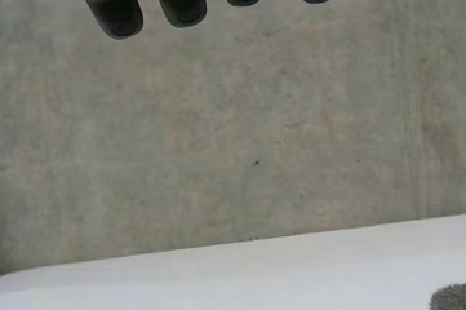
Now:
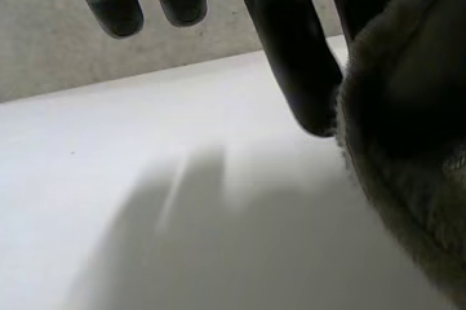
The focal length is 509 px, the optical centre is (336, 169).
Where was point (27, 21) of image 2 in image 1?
[121, 192]
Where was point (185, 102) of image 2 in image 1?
[243, 291]
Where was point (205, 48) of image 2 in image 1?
[272, 226]
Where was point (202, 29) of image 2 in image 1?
[270, 208]
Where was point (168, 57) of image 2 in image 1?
[237, 231]
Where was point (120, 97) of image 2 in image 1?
[187, 273]
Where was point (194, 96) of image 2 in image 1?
[253, 283]
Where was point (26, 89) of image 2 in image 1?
[109, 251]
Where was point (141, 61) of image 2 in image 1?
[212, 233]
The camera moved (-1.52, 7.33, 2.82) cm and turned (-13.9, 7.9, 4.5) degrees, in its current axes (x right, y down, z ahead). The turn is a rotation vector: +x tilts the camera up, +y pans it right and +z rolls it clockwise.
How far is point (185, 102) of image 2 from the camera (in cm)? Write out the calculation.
In image 1: (243, 291)
Lens distortion: small
With the camera's turn undone = (243, 291) rotated by (13.9, -7.9, -4.5) degrees = (177, 177)
Shift in y = 177 - 102 = 75 px
Pixels from centre = 177 - 169 = 8 px
Depth = (focal length × move down - pixels from centre × move ahead) / shift = (509 × 7.33 - 8 × 2.82) / 75 = (3730.97 - 22.56) / 75 = 3708.41 / 75 = 49.4 cm
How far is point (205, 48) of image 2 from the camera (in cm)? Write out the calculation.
In image 1: (272, 226)
Lens distortion: small
With the camera's turn undone = (272, 226) rotated by (13.9, -7.9, -4.5) degrees = (199, 110)
Shift in y = 110 - 48 = 62 px
Pixels from centre = 110 - 169 = -59 px
Depth = (focal length × move down - pixels from centre × move ahead) / shift = (509 × 7.33 - (-59) × 2.82) / 62 = (3730.97 - (-166.38)) / 62 = 3897.35 / 62 = 62.9 cm
